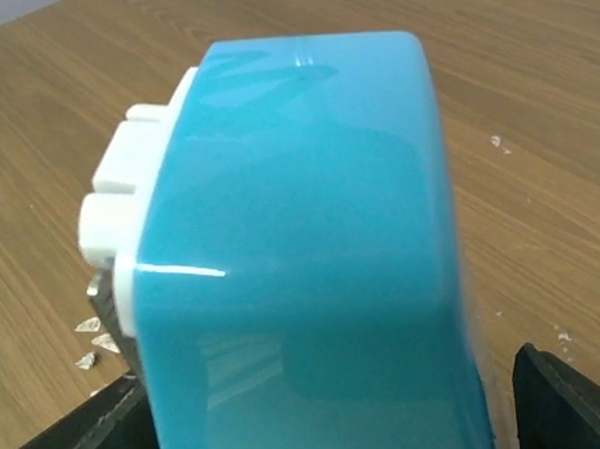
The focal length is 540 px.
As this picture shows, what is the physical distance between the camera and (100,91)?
429mm

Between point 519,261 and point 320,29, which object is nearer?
point 519,261

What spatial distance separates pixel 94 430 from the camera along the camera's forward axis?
6.9cm

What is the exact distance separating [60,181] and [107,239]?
342 millimetres

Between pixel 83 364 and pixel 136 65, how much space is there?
27.2 cm

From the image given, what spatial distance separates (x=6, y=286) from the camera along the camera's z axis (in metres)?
0.307

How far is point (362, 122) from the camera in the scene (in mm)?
50

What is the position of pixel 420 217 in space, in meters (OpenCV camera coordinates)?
(0.010, -0.001, 0.043)

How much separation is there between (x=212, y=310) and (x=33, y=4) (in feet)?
2.124

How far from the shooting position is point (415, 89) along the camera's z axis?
0.173 ft

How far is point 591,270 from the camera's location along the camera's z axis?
261mm

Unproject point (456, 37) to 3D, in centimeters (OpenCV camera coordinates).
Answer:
(12.8, -15.2, 42.4)

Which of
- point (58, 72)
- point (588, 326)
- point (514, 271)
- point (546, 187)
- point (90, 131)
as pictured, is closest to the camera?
point (588, 326)

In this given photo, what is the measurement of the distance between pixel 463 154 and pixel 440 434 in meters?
0.300

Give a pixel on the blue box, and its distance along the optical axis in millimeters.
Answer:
(306, 282), 42 millimeters

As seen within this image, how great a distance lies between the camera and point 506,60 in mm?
394

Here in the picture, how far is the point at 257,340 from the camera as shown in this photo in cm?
4.5

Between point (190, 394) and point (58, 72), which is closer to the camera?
point (190, 394)
